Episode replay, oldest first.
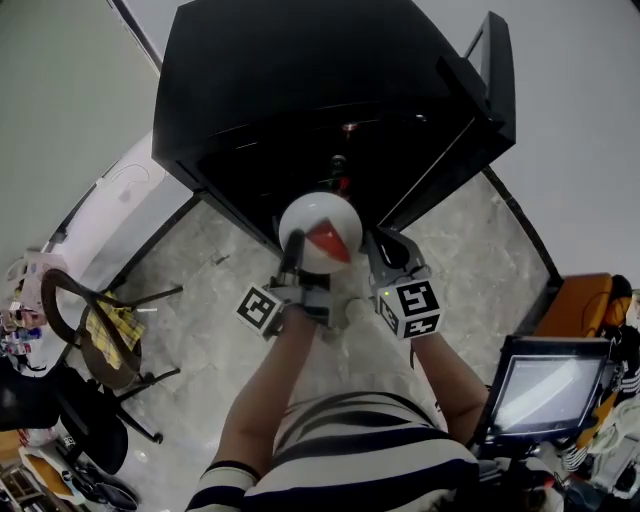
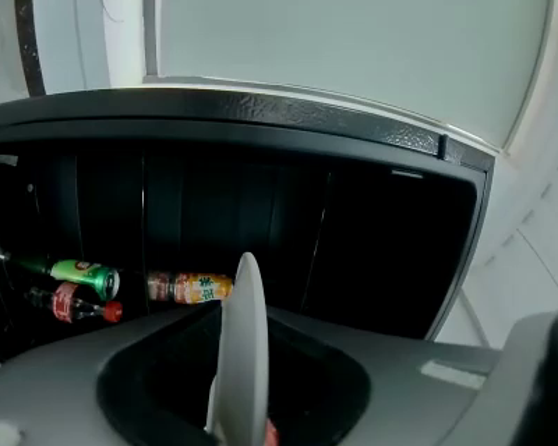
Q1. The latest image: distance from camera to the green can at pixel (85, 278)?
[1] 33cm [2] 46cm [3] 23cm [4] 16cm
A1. [3]

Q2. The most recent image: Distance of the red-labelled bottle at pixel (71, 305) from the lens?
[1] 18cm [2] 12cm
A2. [1]

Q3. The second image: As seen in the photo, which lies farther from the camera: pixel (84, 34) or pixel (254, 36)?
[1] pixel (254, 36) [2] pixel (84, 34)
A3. [1]

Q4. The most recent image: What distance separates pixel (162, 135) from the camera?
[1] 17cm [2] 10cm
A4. [2]

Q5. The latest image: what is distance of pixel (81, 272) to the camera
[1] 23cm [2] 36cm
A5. [1]

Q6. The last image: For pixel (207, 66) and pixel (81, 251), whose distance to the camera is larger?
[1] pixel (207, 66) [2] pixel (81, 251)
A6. [1]

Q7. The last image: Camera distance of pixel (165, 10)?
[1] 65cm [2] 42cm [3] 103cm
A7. [2]

